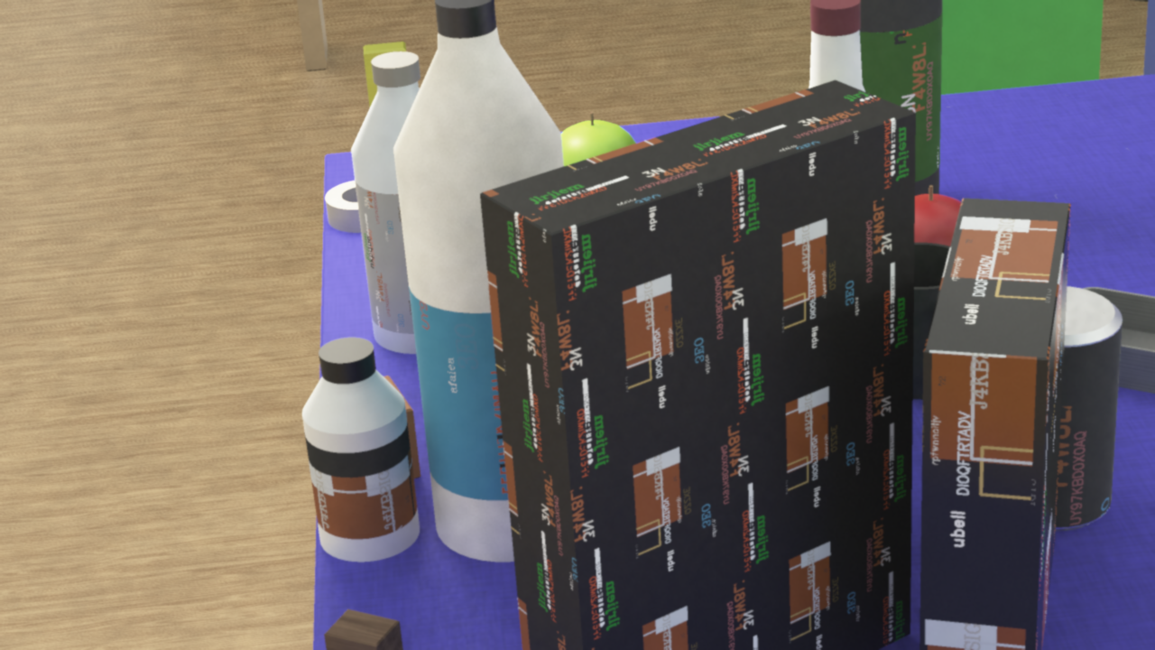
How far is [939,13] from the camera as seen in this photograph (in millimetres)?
1452

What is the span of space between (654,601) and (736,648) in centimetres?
6.6

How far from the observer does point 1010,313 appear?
0.951 metres

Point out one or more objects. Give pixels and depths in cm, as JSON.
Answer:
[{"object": "bottle", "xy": [359, 457], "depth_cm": 114.2}]

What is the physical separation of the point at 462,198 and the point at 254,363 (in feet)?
7.816

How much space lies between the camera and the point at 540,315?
88.6 centimetres

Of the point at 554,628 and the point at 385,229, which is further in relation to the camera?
the point at 385,229

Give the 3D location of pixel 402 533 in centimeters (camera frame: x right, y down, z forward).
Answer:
(-9.8, 11.7, 117.6)

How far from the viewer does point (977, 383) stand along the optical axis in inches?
36.43

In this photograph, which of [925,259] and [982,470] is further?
[925,259]

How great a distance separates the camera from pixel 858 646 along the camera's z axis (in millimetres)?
1059

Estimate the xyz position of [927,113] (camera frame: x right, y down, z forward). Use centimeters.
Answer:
(24.5, -14.8, 147.1)

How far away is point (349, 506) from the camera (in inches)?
45.55

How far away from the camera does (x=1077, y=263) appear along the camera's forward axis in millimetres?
1447

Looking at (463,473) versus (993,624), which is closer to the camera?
(993,624)

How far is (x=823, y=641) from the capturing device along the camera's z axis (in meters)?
1.042

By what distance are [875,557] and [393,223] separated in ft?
1.457

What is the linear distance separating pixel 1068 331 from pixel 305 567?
1.891m
